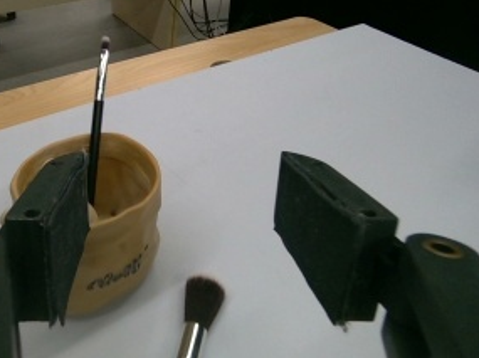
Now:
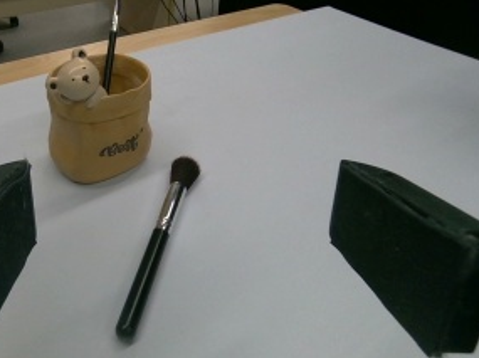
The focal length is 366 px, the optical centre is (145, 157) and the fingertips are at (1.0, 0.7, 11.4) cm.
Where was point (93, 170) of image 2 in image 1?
[82, 305]
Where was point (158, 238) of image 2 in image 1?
out of view
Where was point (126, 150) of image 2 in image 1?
[125, 276]
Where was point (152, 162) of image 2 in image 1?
[160, 271]
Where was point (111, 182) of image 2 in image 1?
[107, 310]
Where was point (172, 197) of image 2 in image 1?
[189, 345]
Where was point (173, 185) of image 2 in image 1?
[190, 328]
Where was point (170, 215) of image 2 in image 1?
out of view
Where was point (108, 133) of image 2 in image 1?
[100, 265]
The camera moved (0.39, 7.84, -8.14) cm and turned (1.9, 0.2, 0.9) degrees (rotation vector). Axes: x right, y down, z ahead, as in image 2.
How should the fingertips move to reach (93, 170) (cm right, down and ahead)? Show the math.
In image 1: (82, 305)
Lens distortion: small
Without the rotation = (82, 305) rotated by (-1.9, -0.2, -0.9) degrees = (82, 320)
Disparity in y = 320 - 170 = 150 px
Pixels from centre = 320 - 157 = 163 px
Depth = (focal length * move down - pixels from centre * move ahead) / disparity = (366 * 7.84 - 163 * (-8.14)) / 150 = (2869.44 - (-1326.82)) / 150 = 4196.26 / 150 = 28.0 cm
Right of the camera = (x - centre x) * depth / focal length = (93 - 145) * 28.0 / 366 = -4.0 cm
Down from the camera = (y - centre y) * depth / focal length = (170 - 157) * 28.0 / 366 = 1.0 cm
From the fingertips = (right, down, depth) - fingertips = (-4.0, 1.0, 28.0) - (1.0, 0.7, 11.4) = (-5.0, 0.3, 16.6) cm
Between the fingers? no
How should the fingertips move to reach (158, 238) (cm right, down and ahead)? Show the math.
In image 1: out of view, so can't triangulate
Estimated depth: about 24.2 cm
Right of the camera = (x - centre x) * depth / focal length = (158 - 145) * 24.2 / 366 = 0.9 cm
Down from the camera = (y - centre y) * depth / focal length = (238 - 157) * 24.2 / 366 = 5.4 cm
From the fingertips = (right, down, depth) - fingertips = (0.9, 5.4, 24.2) - (1.0, 0.7, 11.4) = (-0.1, 4.7, 12.8) cm
Between the fingers? no
